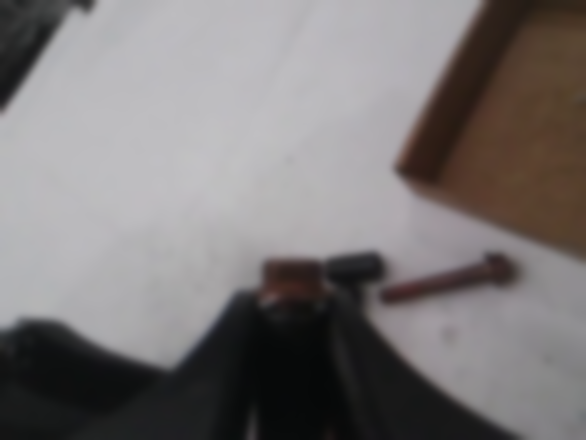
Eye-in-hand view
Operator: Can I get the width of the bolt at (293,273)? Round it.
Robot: 0.01 m
